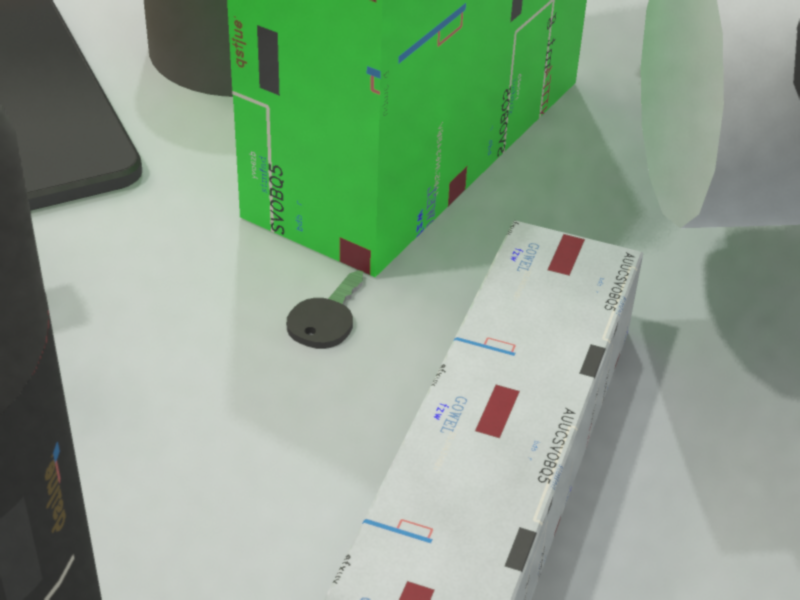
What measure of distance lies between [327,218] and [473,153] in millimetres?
70

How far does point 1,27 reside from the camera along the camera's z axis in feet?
1.945

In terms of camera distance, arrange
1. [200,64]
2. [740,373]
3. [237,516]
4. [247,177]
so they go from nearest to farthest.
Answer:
[237,516] < [740,373] < [247,177] < [200,64]

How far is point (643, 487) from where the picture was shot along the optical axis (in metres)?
0.421

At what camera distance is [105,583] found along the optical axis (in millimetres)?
388

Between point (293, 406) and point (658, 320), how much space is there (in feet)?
0.430

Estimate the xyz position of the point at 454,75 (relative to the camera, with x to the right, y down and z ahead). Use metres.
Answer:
(0.019, -0.078, 0.481)

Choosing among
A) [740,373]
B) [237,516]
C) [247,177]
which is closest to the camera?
[237,516]

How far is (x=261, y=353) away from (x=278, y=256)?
5.0 cm

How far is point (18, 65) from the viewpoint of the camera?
1.873ft

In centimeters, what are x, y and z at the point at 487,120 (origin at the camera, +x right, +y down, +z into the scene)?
(3.3, -6.8, 52.1)

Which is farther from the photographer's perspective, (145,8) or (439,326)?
(145,8)

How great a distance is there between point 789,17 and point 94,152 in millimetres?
270

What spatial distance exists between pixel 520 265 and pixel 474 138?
0.091m

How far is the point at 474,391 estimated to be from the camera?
39.9 cm

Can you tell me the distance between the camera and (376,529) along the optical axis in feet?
1.180

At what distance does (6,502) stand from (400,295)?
0.255m

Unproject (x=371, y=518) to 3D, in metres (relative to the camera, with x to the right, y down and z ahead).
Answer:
(-0.007, 0.057, 0.362)

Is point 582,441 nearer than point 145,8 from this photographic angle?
Yes

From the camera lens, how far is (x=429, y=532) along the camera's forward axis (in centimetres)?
35.9

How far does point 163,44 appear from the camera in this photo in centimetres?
57.1

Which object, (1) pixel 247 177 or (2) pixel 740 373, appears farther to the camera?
(1) pixel 247 177

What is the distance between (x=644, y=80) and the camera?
0.449 metres
